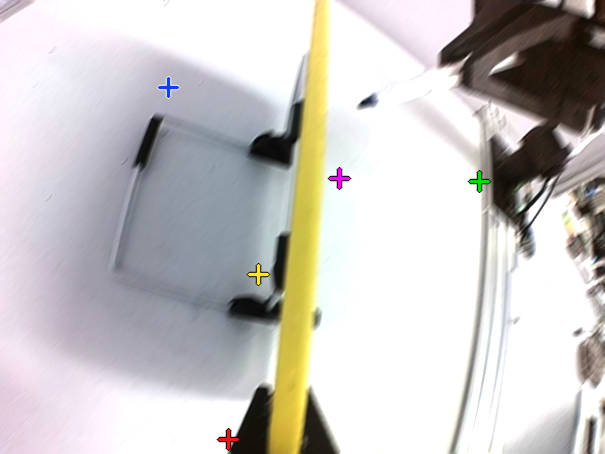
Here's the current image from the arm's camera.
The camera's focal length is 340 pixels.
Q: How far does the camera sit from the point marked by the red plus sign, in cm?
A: roughly 22.2 cm
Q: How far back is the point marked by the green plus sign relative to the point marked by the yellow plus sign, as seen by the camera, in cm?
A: roughly 25.1 cm
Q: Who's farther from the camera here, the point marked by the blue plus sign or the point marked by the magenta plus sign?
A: the point marked by the magenta plus sign
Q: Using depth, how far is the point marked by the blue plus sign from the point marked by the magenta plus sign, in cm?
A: roughly 20.9 cm
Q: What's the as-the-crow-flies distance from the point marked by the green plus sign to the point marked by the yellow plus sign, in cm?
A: roughly 44.3 cm
